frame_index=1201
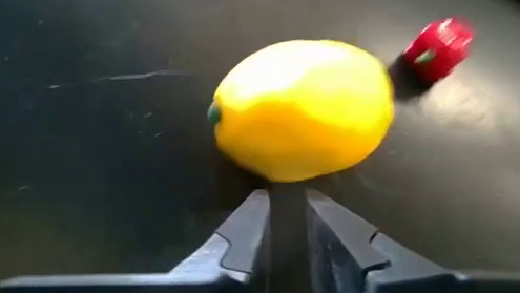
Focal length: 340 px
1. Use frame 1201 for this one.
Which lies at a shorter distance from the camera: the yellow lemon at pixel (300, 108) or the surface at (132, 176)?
the yellow lemon at pixel (300, 108)
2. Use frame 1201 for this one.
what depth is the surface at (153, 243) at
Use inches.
~4.7 inches
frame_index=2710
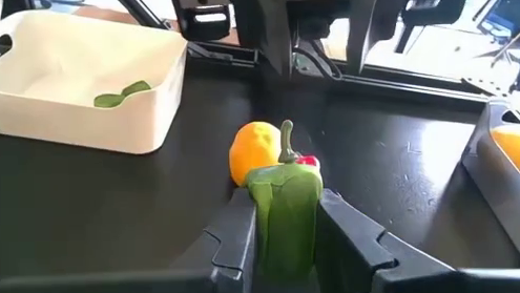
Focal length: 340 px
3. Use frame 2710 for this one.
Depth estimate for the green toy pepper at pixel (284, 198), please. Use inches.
~3.8 inches
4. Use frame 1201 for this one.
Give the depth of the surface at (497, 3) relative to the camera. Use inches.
~9.9 inches
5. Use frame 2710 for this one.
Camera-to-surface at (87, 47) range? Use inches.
~15.9 inches
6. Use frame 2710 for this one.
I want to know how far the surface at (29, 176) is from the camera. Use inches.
~12.3 inches
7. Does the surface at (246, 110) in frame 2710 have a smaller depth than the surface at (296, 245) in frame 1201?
nope
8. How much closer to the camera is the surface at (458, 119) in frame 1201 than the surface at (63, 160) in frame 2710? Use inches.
5.8 inches
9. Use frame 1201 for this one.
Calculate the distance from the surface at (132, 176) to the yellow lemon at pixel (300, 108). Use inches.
~2.7 inches
